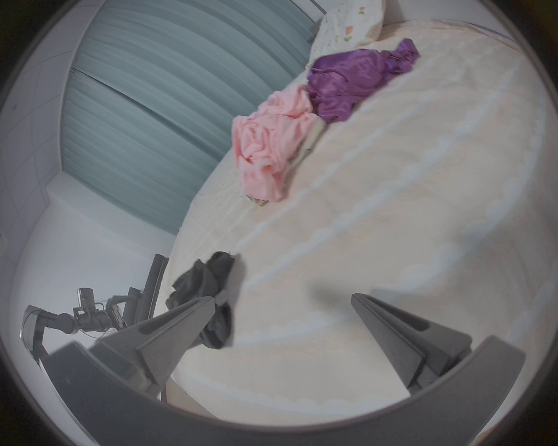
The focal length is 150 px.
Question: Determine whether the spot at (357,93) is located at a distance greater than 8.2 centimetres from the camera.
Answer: yes

